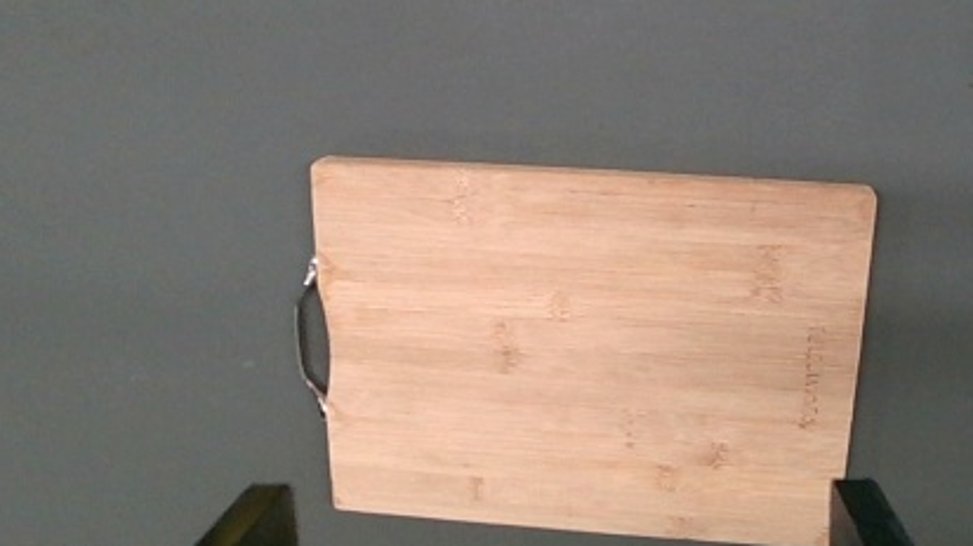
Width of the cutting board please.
Maybe 32.5 centimeters.

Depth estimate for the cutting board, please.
Roughly 55.9 centimeters from the viewpoint.

